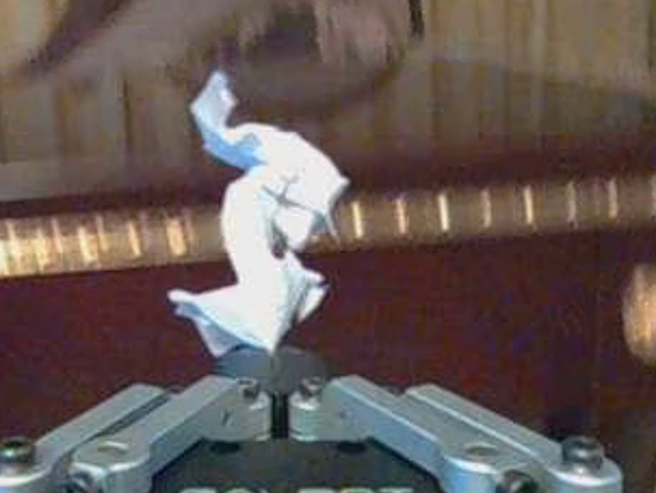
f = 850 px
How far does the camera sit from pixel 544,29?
2.6m

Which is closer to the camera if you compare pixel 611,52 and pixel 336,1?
pixel 336,1

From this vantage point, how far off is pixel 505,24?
2.6m

